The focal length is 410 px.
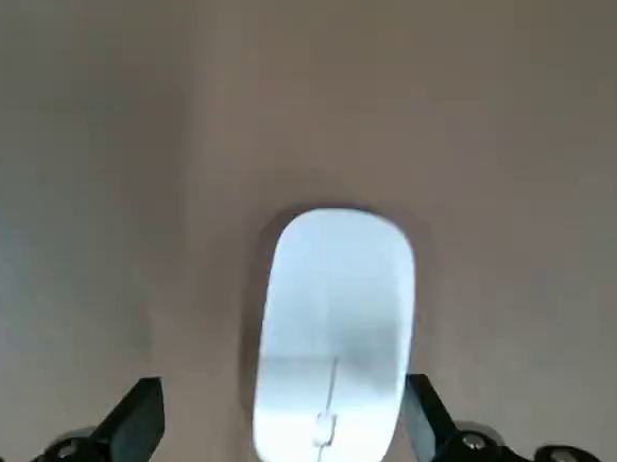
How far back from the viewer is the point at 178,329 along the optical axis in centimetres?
18.1

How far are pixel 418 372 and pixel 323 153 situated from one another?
0.353ft

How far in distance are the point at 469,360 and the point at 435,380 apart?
18 millimetres

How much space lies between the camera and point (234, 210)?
0.593 feet

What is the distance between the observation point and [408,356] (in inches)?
6.62

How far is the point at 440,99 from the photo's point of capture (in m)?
0.18

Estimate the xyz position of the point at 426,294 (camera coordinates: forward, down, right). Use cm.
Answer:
(18.5, 2.9, 5.3)

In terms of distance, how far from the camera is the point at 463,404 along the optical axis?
186mm

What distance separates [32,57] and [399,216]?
17.3cm

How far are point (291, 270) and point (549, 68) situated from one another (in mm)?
148

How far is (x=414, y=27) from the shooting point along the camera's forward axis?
182mm

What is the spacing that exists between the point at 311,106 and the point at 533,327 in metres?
0.14

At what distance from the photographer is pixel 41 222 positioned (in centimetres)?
17.7

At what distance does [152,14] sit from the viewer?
17.8cm

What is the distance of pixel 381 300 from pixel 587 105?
0.429ft

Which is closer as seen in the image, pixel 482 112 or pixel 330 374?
pixel 330 374

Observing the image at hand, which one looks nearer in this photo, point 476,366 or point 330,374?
point 330,374

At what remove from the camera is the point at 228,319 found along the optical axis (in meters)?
0.18

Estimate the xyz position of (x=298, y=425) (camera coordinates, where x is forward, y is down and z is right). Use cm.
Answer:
(16.4, 7.8, -0.4)

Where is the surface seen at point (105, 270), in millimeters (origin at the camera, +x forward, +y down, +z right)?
(179, 17, -88)
